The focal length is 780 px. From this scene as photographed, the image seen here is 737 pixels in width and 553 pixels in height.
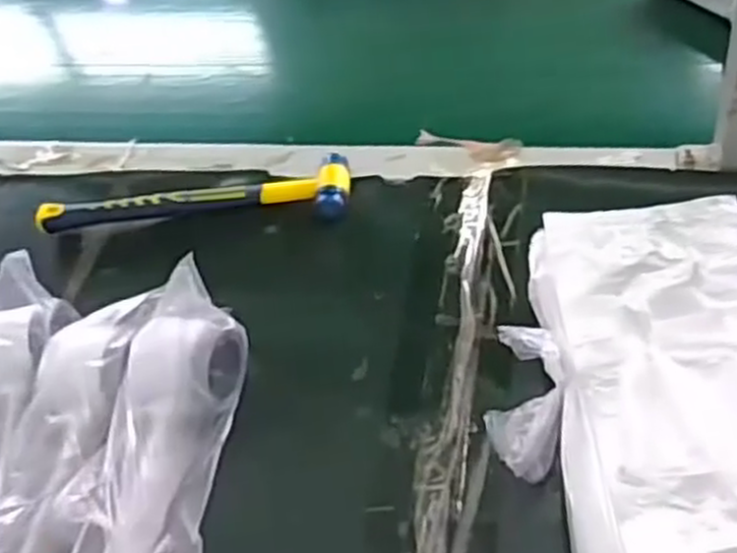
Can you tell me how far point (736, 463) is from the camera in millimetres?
386

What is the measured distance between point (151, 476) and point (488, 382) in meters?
0.202

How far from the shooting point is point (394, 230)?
0.603 metres

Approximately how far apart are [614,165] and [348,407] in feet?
0.894

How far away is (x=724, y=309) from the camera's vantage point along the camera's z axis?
0.438m

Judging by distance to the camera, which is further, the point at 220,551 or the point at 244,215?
the point at 244,215

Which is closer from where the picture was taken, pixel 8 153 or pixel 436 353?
pixel 436 353

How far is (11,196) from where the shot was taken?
72.0cm

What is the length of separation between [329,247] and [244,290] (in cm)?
6.8

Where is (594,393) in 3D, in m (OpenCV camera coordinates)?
(0.126, 0.064, 0.427)

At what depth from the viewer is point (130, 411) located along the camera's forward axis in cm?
48.2

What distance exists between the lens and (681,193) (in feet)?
1.847

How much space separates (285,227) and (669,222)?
291mm

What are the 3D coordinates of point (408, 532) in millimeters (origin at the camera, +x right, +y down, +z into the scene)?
(26, 144, 463)

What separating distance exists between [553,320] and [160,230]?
32.1 cm

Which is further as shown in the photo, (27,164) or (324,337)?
(27,164)

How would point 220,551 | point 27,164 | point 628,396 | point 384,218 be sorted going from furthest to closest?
1. point 27,164
2. point 384,218
3. point 220,551
4. point 628,396

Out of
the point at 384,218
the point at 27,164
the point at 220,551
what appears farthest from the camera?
the point at 27,164

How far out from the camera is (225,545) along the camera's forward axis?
0.529 m

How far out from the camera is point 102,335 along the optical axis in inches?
20.64

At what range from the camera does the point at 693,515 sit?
1.262ft

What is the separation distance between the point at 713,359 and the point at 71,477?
35.7cm

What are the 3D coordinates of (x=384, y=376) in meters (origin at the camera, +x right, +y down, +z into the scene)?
(0.014, 0.064, 0.531)
